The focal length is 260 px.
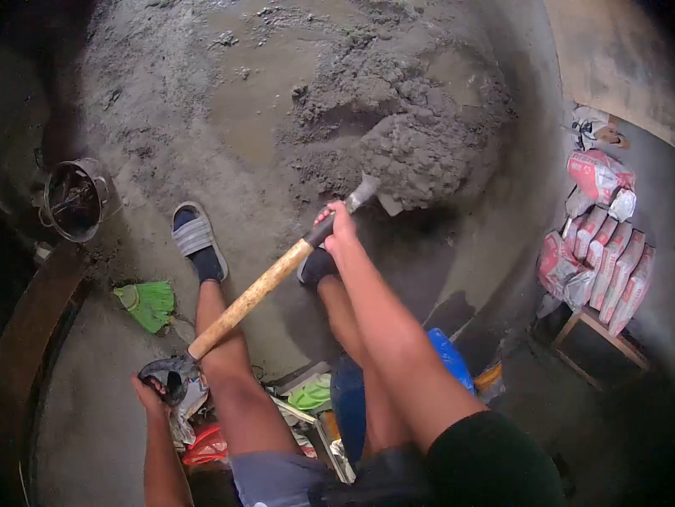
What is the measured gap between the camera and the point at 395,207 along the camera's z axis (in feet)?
2.139

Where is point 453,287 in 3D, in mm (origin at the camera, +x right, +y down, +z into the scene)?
(591, 171, 1221)

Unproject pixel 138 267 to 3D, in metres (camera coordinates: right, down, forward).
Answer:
(-0.656, 0.047, 0.668)

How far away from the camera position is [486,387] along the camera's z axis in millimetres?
1969

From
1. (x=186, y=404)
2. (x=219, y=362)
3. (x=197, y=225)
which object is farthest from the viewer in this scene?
(x=186, y=404)

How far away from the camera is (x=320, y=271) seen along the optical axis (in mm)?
902

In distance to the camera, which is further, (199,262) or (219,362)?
(199,262)

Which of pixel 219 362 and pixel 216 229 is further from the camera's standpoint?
pixel 216 229

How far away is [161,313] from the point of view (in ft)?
2.604

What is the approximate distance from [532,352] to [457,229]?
6.510ft

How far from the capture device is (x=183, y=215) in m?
0.634

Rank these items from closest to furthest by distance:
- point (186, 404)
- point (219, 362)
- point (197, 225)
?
1. point (219, 362)
2. point (197, 225)
3. point (186, 404)

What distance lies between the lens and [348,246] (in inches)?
19.45

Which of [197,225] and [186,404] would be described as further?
[186,404]

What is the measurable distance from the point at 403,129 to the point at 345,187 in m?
0.274

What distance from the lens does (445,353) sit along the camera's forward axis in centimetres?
113.8

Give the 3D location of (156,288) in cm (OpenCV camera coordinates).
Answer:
(-62.2, 12.2, 73.1)

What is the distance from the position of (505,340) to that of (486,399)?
780 mm

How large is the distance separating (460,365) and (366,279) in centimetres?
105.7

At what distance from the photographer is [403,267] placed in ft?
3.346

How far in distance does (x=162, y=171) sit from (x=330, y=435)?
6.092 feet

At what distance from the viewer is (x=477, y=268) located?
1.182 m

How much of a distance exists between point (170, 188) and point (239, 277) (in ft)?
1.206
